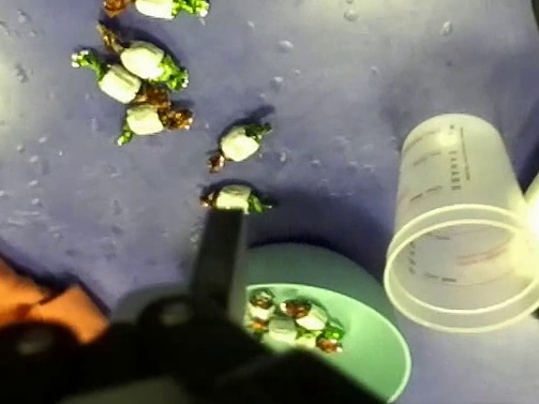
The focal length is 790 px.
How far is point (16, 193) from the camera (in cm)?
57.6
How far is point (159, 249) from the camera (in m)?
0.600
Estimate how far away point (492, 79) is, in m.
0.484
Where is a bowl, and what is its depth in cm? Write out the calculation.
Pixel: (297, 270)
Opposite edges: (268, 244), (410, 375)
Apparent size = sqrt((410 - 268)^2 + (375 - 244)^2) = 193 px
True size ≈ 13.9 cm
Distance from the camera = focal length * true size / apparent size = 790 * 13.9 / 193 = 56.9 cm
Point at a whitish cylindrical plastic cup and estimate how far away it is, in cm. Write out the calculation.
Pixel: (468, 281)
Opposite edges: (414, 129), (484, 330)
Apparent size = sqrt((484 - 414)^2 + (330 - 129)^2) = 213 px
True size ≈ 13.1 cm
Distance from the camera = focal length * true size / apparent size = 790 * 13.1 / 213 = 48.6 cm
